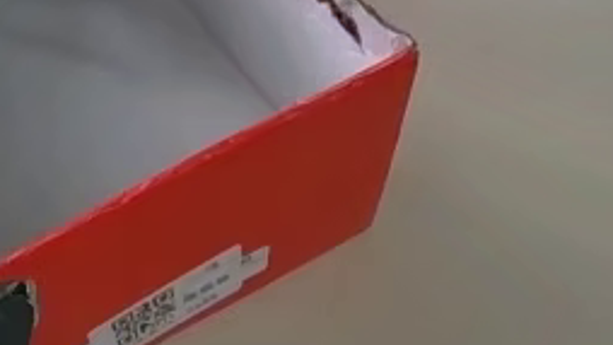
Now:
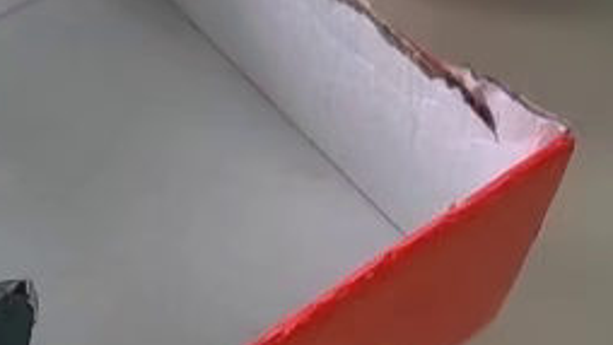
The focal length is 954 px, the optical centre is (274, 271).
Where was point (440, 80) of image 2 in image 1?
out of view
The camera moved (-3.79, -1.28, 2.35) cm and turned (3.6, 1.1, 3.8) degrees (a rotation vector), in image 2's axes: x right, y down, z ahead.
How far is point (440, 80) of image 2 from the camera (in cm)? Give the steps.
In image 1: out of view, so can't triangulate
Depth ≈ 22.5 cm
